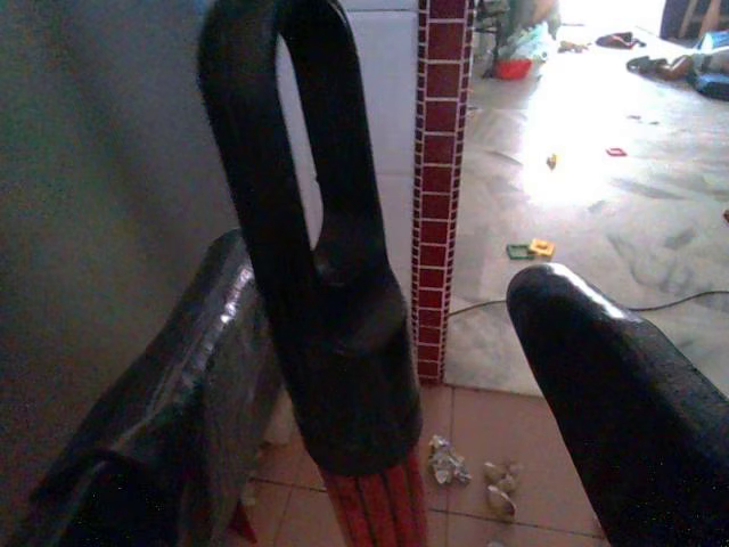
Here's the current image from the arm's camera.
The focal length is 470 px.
**So how far is the spot at pixel (644, 446) from the spot at pixel (301, 354)?
(A) 50 mm
(B) 28 mm**
(A) 50 mm

**Report the depth value at the spot at pixel (378, 34).
(A) 3115 mm
(B) 6845 mm
(C) 1418 mm
(D) 645 mm**
(D) 645 mm

**depth from camera for the spot at pixel (594, 321)
(A) 22 mm
(B) 77 mm
(C) 41 mm**
(B) 77 mm

**Please report how much more distance separates the camera from the spot at pixel (460, 341) than from the spot at pixel (644, 446).
(A) 267 mm
(B) 533 mm
(C) 1061 mm**
(C) 1061 mm

**Which one is more distant from the lens: the spot at pixel (301, 354) or the spot at pixel (90, 160)?
(A) the spot at pixel (90, 160)
(B) the spot at pixel (301, 354)**
(A) the spot at pixel (90, 160)

**Say the depth of the spot at pixel (437, 498).
(A) 365 mm
(B) 552 mm
(C) 1263 mm
(D) 835 mm**
(D) 835 mm

